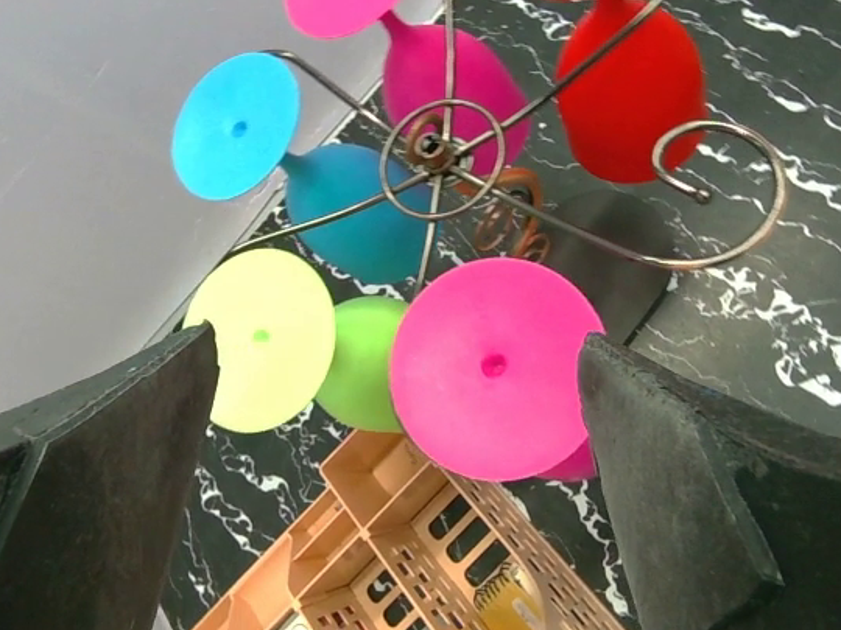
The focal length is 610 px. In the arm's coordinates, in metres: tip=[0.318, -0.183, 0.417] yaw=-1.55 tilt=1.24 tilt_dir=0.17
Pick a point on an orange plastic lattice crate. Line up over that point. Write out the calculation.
Orange plastic lattice crate: at (393, 549)
Where the gripper would land: (473, 382)
Error right in the image ≈ -0.149 m
Error up in the image ≈ -0.085 m
Image right, in the arm's axes = (cos(yaw), sin(yaw)) = (cos(-1.55), sin(-1.55)) = (0.021, -1.000)
Image up, in the arm's axes = (-sin(yaw), cos(yaw)) = (1.000, 0.021)
Move = error right × image right + error up × image up = -0.149 × (0.021, -1.000) + (-0.085) × (1.000, 0.021) = (-0.088, 0.147) m
Target = tip + move = (0.318, -0.183) + (-0.088, 0.147) = (0.230, -0.036) m
Length of the move = √((-0.088)² + 0.147²) = 0.171 m
Lined up before moving (within 0.02 m)? 0.171 ≥ 0.02, so no
